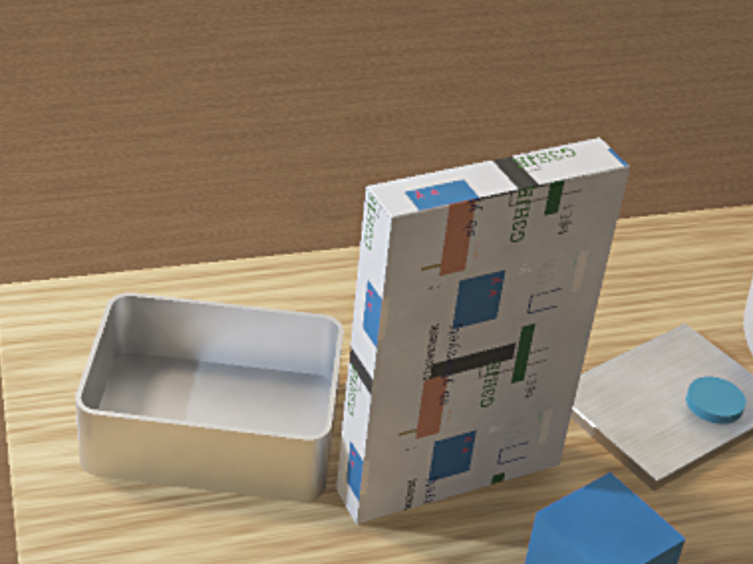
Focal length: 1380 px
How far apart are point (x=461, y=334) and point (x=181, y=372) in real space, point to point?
0.24 m
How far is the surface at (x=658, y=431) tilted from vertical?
90°
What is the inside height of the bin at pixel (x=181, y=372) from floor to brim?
0.05 m
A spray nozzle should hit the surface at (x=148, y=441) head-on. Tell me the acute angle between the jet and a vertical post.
90°
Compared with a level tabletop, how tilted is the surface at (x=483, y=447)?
90°
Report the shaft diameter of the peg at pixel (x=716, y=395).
0.04 m
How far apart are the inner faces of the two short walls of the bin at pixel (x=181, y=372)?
0.16 m
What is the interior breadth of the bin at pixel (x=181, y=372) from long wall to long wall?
0.11 m
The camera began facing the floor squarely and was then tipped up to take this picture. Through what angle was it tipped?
51°
